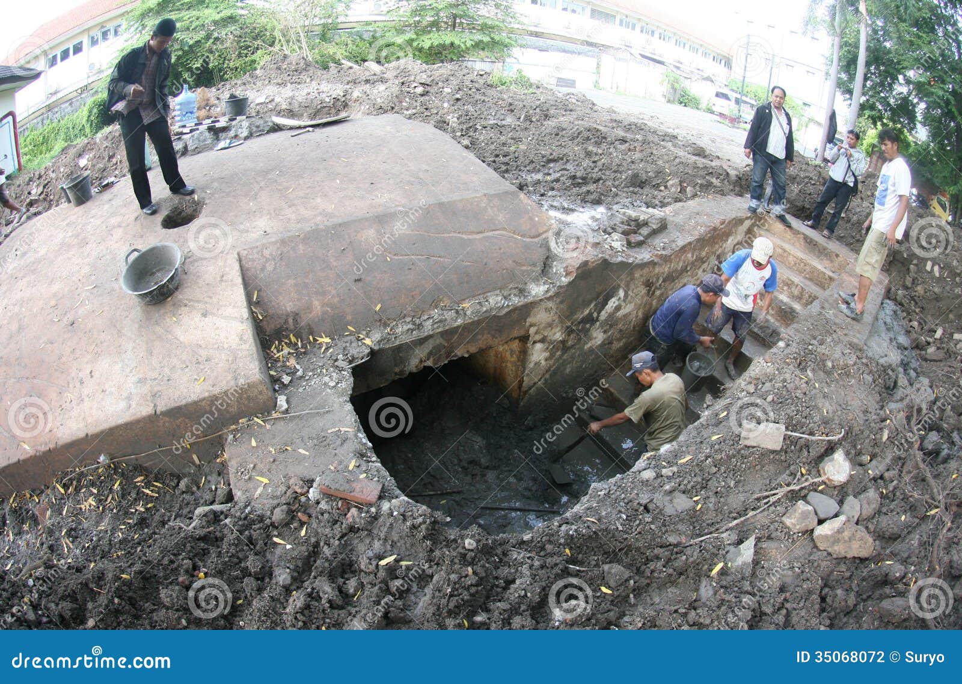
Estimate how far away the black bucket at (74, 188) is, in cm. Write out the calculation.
Opposite edges: (61, 189), (90, 175)
Physical size ≈ 28.9 cm
Size in the image = √((90 - 61)² + (189 - 175)²) = 32 px
Focal length ≈ 610 px
Depth = focal length · physical size / size in the image = 610 · 28.9 / 32 = 550.9 cm
